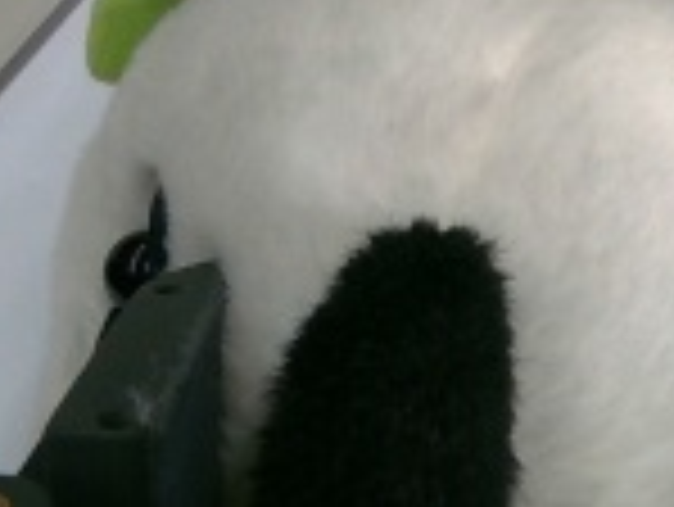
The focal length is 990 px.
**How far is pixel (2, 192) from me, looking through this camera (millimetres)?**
Maybe 287 mm.

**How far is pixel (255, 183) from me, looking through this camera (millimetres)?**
Maybe 94 mm.

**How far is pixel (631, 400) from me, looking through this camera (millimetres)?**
Maybe 84 mm.

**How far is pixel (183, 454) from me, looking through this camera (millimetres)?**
Maybe 77 mm.

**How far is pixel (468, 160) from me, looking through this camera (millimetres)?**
Maybe 88 mm.

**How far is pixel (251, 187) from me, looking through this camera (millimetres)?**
Maybe 94 mm.

